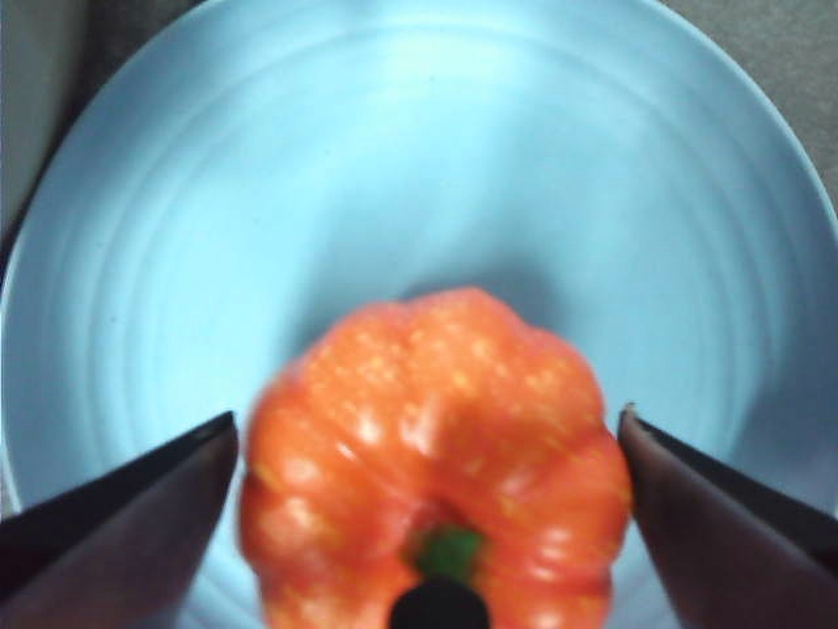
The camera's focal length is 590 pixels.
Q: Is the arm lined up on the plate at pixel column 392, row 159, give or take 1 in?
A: no
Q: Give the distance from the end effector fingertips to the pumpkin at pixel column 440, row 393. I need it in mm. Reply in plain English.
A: Straight-line range from the fingertips to the pumpkin at pixel column 440, row 393: 29 mm.
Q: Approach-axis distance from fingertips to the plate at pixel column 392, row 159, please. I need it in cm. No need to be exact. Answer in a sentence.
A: The fingertips would come level with the plate at pixel column 392, row 159 after a forward move of 5 cm.
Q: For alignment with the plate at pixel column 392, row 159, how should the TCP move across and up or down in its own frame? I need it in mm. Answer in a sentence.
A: It's 10 mm left and 53 mm up in the gripper's frame.
